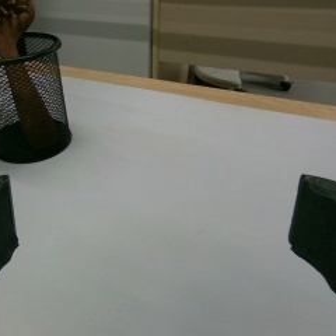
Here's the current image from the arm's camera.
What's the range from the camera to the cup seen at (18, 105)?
242 millimeters
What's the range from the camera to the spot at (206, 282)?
187 millimeters
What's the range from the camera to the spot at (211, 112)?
376 millimeters
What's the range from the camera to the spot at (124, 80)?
499 millimeters
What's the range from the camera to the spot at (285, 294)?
185 millimeters
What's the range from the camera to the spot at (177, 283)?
184 millimeters
